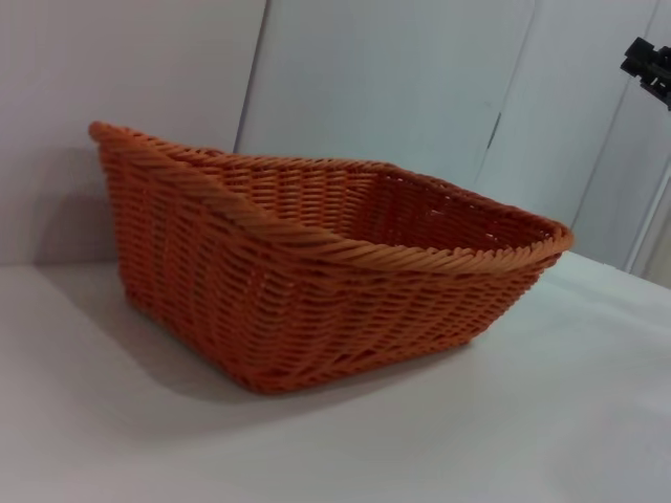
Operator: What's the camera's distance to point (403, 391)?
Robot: 39.5 centimetres.
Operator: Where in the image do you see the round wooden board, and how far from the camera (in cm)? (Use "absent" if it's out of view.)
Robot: absent
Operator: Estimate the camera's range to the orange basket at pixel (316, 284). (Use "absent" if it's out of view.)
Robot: 30.0 centimetres.
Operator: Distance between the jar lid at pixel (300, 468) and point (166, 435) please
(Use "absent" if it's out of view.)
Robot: absent
